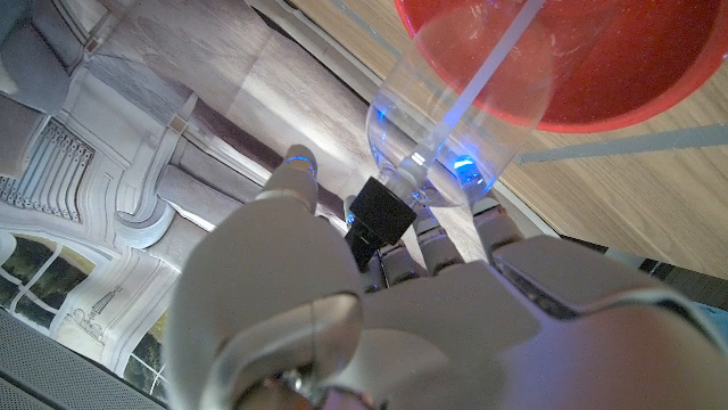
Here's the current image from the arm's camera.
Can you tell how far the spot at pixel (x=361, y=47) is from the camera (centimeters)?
about 41 centimeters
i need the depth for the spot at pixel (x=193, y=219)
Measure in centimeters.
about 52 centimeters
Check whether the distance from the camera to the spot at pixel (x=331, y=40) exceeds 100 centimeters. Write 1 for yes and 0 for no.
0
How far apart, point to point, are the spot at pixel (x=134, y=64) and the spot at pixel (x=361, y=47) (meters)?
about 0.39 meters
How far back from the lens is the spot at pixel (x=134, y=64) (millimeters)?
about 436 millimeters
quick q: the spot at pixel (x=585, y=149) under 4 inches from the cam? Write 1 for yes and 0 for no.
0
